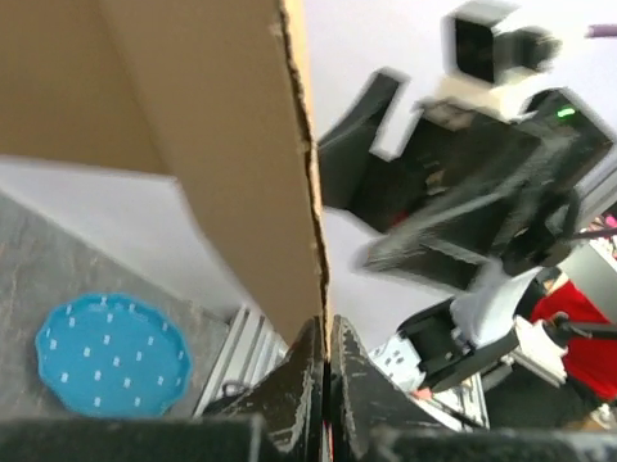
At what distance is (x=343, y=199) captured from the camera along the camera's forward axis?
35.3 centimetres

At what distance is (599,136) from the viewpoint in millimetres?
328

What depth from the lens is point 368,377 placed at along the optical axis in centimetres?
9.3

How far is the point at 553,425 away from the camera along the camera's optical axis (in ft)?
4.210

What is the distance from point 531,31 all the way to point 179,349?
1.982 feet

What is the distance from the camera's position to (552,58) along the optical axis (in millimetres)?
288

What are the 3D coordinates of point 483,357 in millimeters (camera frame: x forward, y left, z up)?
(587, -211, -152)

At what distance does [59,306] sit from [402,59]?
54.3cm

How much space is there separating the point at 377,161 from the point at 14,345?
521 millimetres

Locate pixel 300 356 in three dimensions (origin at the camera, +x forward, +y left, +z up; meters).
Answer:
(0.106, 0.002, -0.027)

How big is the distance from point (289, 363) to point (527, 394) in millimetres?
1385

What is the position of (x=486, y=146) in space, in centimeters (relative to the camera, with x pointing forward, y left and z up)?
(27.9, -10.0, 4.7)

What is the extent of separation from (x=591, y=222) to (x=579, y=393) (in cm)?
92.0

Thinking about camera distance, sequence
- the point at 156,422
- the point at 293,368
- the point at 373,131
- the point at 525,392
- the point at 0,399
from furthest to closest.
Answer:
the point at 525,392 > the point at 0,399 > the point at 373,131 > the point at 293,368 > the point at 156,422

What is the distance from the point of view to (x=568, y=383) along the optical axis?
1375 mm

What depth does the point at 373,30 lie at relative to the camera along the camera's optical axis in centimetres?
62.4

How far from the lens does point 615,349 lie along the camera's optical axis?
1280mm

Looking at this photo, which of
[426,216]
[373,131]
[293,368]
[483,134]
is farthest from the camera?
[373,131]

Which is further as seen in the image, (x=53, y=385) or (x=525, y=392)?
(x=525, y=392)

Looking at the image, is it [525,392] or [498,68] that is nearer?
[498,68]

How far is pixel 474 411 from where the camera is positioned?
102.4 centimetres

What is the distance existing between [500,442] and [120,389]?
680mm
